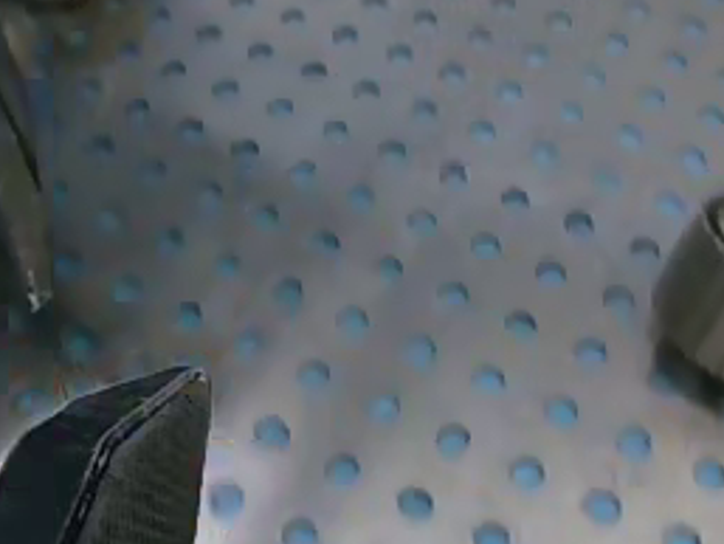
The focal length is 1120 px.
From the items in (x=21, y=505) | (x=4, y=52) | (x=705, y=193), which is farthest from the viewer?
(x=705, y=193)

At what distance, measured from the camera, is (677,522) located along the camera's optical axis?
0.21 metres

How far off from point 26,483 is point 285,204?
18.1cm

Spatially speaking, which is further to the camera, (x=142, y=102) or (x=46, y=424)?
(x=142, y=102)

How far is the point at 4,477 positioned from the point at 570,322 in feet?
0.56

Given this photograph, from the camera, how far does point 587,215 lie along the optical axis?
250 mm

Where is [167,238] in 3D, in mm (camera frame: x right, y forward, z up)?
(-43, 247, 7)

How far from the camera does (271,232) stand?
0.25 meters

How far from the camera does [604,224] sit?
9.77 inches

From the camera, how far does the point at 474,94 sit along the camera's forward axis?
27.4cm

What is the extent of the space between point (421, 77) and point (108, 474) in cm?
21.3

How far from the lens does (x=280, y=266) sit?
24.3cm

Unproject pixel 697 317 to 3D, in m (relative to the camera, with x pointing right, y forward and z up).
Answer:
(0.068, 0.222, -0.009)

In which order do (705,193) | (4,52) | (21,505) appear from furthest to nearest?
(705,193) → (4,52) → (21,505)

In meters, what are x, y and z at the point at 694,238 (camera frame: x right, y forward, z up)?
(0.068, 0.225, 0.007)

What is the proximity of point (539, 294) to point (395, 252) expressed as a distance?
0.03 metres

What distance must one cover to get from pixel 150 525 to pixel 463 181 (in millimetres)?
185

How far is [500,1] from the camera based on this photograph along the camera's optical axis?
0.976ft

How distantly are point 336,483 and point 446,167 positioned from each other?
8.5 cm

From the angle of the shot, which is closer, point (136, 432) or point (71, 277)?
point (136, 432)

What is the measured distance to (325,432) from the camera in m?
0.22

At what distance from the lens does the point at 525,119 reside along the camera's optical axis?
0.879ft
